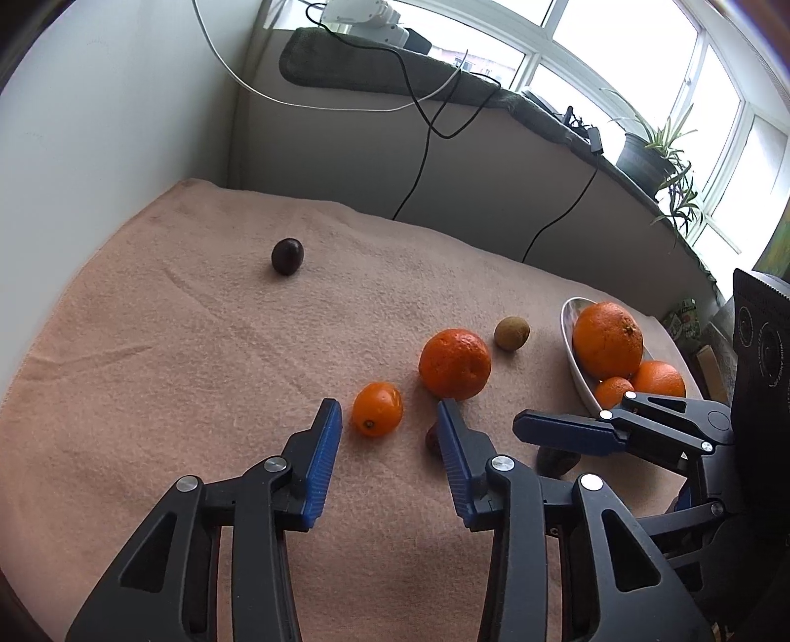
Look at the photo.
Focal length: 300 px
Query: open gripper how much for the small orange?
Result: Best guess: 2.4 cm.
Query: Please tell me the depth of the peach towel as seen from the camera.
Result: Roughly 12.4 cm.
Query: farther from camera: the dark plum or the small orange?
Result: The dark plum is the farther one.
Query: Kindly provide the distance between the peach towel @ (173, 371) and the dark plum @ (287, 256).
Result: Roughly 10.4 cm.
